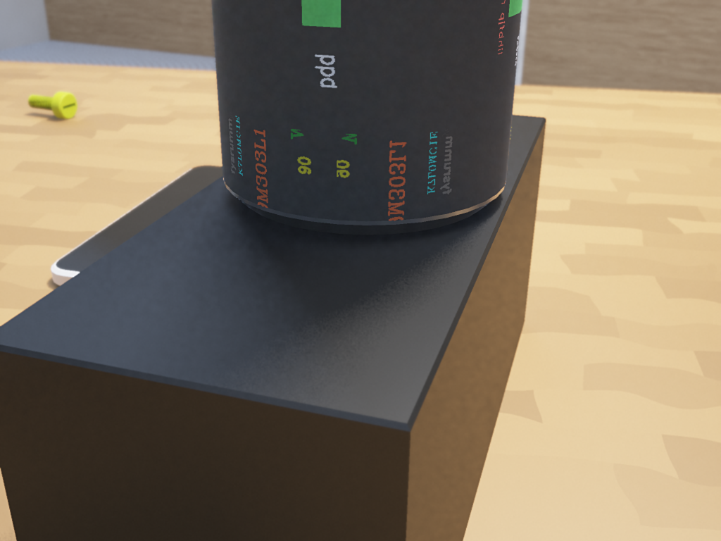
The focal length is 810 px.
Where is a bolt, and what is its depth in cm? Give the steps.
Pixel: (57, 103)
Edges: (28, 101), (77, 107)
Span in the image = √((77 - 28)² + (107 - 101)²) = 49 px
True span ≈ 3.7 cm
Depth = focal length × true span / span in the image = 810 × 3.7 / 49 = 61.2 cm
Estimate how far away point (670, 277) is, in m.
0.361
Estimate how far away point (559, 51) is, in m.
3.290
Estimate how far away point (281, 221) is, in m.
0.192
